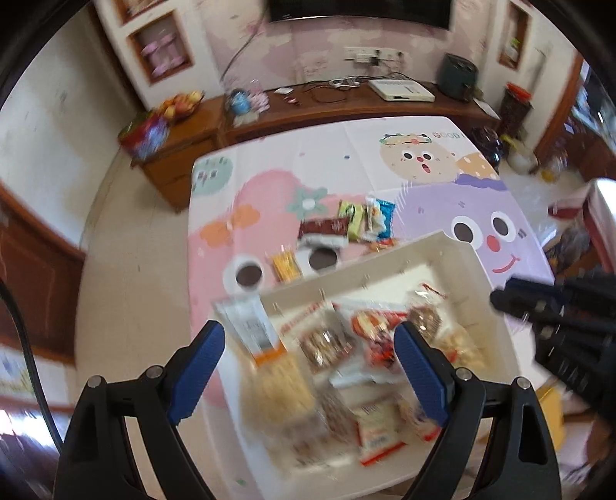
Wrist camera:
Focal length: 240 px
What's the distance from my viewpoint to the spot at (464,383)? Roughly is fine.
6 cm

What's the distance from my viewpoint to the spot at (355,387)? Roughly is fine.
26 cm

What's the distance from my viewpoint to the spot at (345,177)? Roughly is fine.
40 cm

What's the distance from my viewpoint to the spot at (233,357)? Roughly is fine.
25 cm

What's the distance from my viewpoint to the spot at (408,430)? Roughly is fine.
22 cm

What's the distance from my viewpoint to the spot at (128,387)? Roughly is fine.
6 cm

